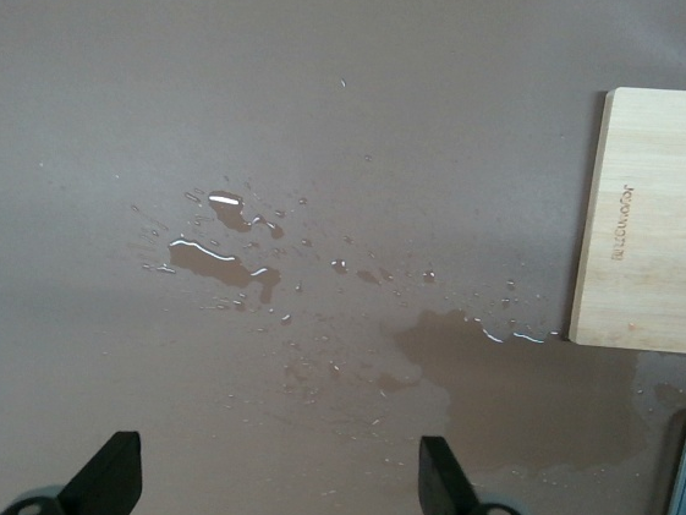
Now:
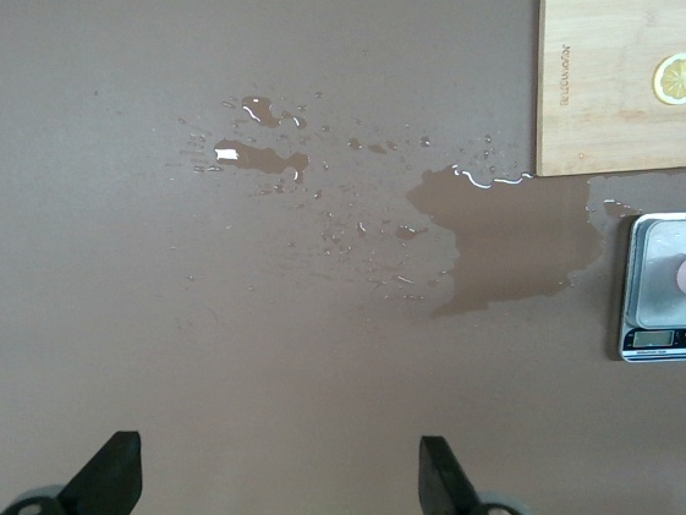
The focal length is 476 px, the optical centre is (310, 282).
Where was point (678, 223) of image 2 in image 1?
out of view
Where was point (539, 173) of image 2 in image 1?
[573, 338]
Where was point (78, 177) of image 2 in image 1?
[6, 255]
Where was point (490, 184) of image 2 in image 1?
[507, 339]
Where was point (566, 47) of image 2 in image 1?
[629, 188]
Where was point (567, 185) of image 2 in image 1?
[608, 357]
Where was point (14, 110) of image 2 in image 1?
out of view
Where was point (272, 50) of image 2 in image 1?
[253, 141]
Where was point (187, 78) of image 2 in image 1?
[148, 160]
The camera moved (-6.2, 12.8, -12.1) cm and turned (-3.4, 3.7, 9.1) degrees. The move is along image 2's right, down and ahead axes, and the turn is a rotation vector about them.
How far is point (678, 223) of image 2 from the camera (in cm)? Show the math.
Match in image 1: out of view, so can't triangulate
Estimated depth ≈ 59.1 cm
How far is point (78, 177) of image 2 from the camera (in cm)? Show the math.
Match in image 1: (6, 255)
Lens distortion: small
Corrected for the turn = (6, 255) rotated by (3.4, -3.7, -9.1) degrees = (-43, 278)
Parallax in x = -43 - 78 = -121 px
Pixels from centre = -43 - 310 = -353 px
Depth = (focal length · move right - pixels from centre · move ahead) / parallax = (476 · (-6.2) - (-353) · (-12.1)) / (-121) = (-2951.2 - 4271.3) / (-121) = -7222.5 / (-121) = 59.7 cm
